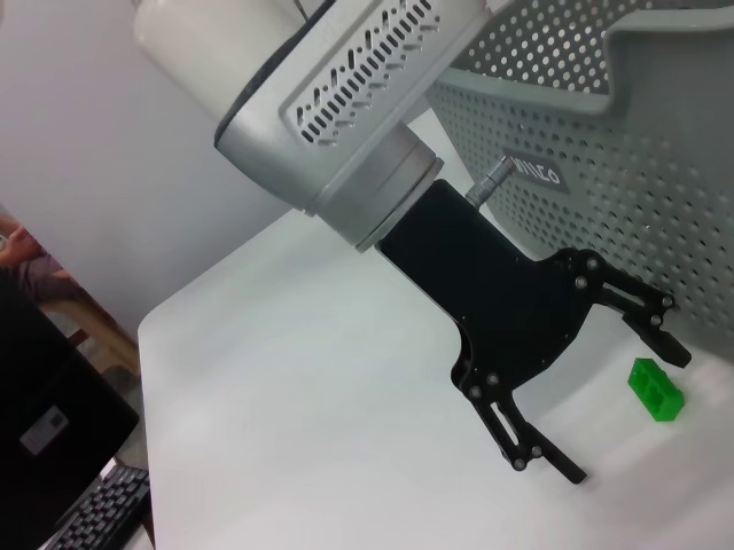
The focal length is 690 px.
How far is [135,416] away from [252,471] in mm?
420

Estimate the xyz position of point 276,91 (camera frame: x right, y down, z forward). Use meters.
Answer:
(-0.033, -0.065, 0.239)

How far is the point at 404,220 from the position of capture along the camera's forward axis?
285mm

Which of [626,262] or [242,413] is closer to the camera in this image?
[626,262]

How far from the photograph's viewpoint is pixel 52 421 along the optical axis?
0.747 meters

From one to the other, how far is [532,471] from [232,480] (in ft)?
0.721

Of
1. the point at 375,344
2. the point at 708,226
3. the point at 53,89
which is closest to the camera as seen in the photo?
the point at 708,226

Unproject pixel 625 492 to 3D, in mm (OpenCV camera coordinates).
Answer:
(115, 97, 320)

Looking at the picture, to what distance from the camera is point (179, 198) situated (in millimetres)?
817

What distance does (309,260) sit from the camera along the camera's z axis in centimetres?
67.3

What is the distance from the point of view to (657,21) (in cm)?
21.6

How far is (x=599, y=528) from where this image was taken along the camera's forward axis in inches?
12.35

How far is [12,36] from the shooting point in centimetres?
69.4

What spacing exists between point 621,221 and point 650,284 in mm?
40

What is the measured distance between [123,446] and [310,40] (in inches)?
29.15

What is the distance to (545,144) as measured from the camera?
1.103ft

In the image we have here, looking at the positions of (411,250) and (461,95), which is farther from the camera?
(461,95)

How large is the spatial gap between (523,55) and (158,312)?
1.554ft

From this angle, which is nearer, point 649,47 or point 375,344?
point 649,47

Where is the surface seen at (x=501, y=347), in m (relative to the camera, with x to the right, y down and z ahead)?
(0.055, 0.029, 0.298)

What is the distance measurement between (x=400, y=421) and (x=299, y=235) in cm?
33.9

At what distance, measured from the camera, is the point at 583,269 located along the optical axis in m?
0.297

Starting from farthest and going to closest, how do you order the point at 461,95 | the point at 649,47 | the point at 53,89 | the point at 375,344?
the point at 53,89 → the point at 375,344 → the point at 461,95 → the point at 649,47
